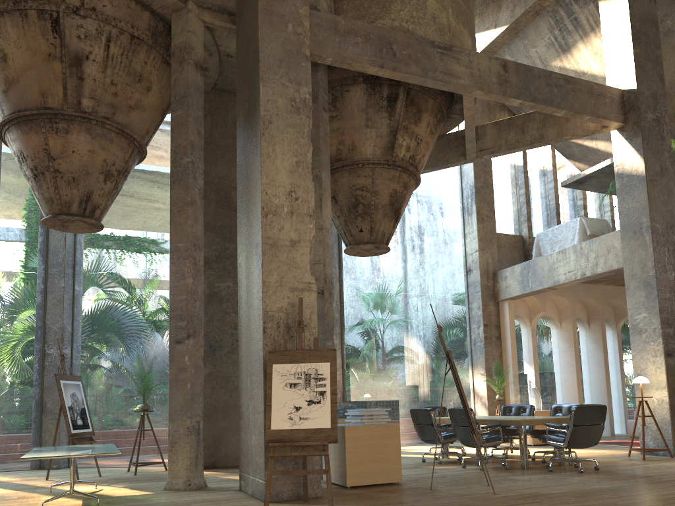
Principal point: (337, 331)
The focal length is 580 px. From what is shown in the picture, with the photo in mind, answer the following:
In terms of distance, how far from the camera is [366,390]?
48.0m

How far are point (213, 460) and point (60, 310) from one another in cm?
397

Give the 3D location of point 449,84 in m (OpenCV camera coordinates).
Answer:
(1.69, -3.70, 8.69)

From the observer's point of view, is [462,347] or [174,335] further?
[462,347]

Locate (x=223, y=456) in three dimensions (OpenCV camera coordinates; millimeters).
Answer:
(-1885, 2084, 9605)

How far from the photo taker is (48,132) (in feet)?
25.2

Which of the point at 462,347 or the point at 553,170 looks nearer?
the point at 553,170

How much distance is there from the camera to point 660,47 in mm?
10325

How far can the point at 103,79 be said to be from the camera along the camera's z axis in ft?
25.3

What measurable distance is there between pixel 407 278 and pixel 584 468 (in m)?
48.8

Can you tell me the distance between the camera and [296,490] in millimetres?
6062

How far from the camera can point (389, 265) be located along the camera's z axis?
53.9 meters

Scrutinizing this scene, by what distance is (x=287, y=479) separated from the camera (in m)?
6.04

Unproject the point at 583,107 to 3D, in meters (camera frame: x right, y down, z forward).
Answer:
(4.13, -3.78, 9.75)

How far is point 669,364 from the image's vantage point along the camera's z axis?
9.38m

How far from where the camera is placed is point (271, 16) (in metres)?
6.65

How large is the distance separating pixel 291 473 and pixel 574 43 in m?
11.8

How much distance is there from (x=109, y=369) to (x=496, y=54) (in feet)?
116

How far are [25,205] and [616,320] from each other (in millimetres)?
40329

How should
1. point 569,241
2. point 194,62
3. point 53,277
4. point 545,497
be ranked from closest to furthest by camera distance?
point 545,497 → point 194,62 → point 53,277 → point 569,241

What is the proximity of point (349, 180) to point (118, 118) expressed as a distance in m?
3.62

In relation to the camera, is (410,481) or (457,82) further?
(457,82)

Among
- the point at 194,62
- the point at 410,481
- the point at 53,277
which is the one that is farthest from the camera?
the point at 53,277
